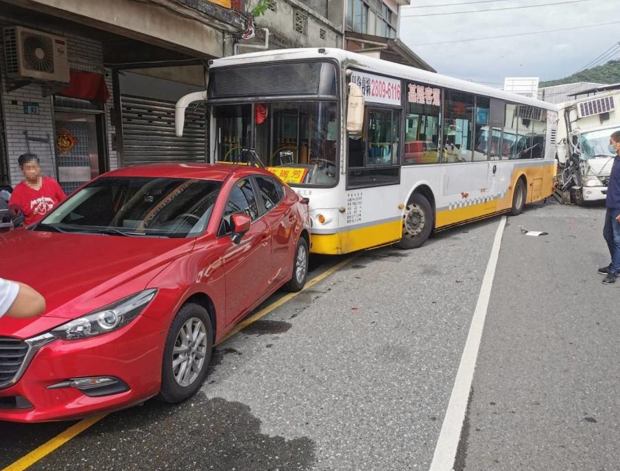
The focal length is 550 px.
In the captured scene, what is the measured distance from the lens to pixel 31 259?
3724 millimetres

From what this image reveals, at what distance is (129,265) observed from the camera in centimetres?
353

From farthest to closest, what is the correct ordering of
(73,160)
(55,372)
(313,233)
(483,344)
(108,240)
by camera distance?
(73,160) > (313,233) > (483,344) > (108,240) > (55,372)

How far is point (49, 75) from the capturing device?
8.55 m

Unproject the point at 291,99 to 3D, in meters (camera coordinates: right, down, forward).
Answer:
(-0.24, -1.77, 7.10)

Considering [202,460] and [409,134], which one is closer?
[202,460]

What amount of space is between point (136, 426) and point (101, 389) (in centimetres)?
46

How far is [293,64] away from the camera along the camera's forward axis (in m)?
7.14

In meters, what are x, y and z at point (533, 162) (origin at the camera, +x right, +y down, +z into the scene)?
(5.74, -1.89, 14.00)

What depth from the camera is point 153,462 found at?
120 inches

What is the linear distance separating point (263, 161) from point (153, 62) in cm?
555

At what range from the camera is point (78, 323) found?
3.04 m

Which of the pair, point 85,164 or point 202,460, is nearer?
point 202,460

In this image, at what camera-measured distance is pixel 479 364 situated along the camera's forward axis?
4452 millimetres

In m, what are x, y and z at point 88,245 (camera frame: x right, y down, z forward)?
(-1.62, 0.08, 4.00)

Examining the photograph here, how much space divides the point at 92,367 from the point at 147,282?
1.95 ft

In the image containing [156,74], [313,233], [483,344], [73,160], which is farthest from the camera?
[156,74]

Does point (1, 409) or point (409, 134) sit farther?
point (409, 134)

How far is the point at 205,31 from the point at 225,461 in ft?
31.1

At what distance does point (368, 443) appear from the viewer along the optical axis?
3267 millimetres

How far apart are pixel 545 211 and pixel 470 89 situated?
597 cm

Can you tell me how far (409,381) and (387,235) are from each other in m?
4.36

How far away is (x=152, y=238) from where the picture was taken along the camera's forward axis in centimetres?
412
